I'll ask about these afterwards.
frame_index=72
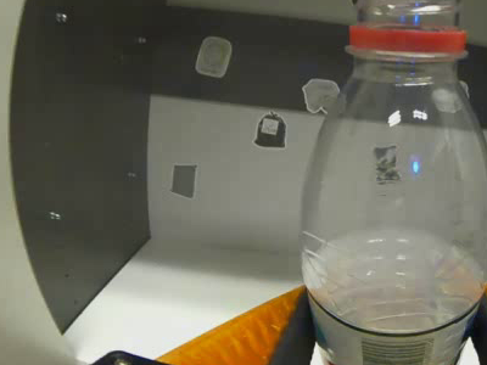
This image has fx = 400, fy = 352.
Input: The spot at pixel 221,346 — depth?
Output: About 11.6 cm
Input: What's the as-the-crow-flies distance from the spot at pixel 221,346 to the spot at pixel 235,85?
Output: About 38.0 cm
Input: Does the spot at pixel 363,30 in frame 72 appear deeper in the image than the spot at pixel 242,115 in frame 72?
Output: No
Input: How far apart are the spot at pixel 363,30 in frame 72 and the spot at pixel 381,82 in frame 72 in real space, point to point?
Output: About 1.5 cm
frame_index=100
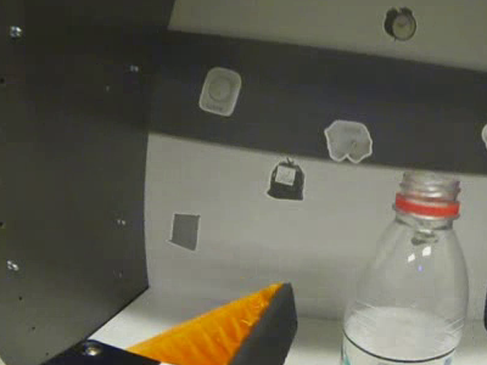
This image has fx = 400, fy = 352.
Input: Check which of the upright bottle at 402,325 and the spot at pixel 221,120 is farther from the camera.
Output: The spot at pixel 221,120
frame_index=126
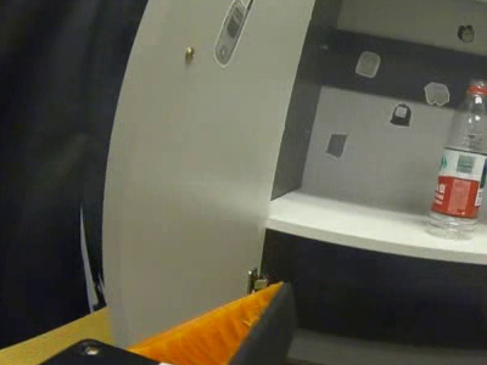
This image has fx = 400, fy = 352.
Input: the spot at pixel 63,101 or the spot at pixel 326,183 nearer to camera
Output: The spot at pixel 326,183
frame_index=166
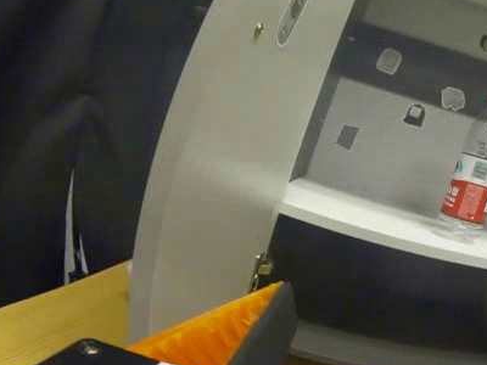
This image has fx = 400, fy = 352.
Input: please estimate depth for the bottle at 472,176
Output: About 43.0 cm
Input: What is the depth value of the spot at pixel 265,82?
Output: About 24.5 cm
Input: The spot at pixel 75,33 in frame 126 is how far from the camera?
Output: About 88.9 cm
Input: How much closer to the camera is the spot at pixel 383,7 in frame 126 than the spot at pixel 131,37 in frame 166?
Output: 35.9 cm
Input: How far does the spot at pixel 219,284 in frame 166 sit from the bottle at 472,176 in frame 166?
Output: About 34.3 cm
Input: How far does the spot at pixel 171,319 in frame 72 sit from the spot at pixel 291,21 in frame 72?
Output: About 38.2 cm
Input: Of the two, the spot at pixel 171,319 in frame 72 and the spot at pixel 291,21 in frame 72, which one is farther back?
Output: The spot at pixel 291,21 in frame 72
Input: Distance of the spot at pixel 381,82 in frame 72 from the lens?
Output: About 8.7 cm
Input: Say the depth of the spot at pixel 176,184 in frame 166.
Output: About 19.1 cm
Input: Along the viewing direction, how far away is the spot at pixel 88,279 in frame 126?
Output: About 104.1 cm
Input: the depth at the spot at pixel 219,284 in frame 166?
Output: About 31.5 cm
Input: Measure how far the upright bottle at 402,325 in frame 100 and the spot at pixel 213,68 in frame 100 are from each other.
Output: About 31.4 cm
